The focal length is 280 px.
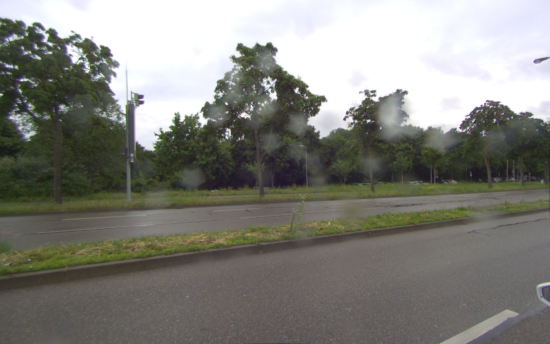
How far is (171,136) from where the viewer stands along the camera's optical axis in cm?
3558

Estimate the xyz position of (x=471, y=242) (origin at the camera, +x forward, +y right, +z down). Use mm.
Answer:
(6358, 4392, 1475)

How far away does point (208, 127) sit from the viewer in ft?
65.8

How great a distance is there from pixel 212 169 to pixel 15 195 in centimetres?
2399

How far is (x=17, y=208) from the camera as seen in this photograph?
12.9m

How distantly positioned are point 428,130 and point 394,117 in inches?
2375

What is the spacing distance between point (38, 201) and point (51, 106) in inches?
196

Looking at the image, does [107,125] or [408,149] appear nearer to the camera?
[107,125]

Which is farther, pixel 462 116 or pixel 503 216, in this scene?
pixel 462 116

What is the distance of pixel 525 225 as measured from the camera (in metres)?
8.39

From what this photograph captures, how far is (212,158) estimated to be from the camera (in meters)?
37.5

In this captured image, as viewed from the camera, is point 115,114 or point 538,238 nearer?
point 538,238

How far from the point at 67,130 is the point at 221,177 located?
25.7 m

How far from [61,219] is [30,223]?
1307mm

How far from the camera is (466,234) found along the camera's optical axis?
23.2 ft

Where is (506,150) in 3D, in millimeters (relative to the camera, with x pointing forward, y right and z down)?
(46689, 37996, -3691)

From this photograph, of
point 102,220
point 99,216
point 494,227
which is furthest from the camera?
point 99,216

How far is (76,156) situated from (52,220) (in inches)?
521

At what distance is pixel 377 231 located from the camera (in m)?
7.17

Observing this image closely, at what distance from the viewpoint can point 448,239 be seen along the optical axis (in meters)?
6.59

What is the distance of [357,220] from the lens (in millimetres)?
7368

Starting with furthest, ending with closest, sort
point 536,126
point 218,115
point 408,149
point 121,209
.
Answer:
point 408,149 > point 536,126 > point 218,115 > point 121,209

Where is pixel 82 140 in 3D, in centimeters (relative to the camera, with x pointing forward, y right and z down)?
(2168, -1495, -249)
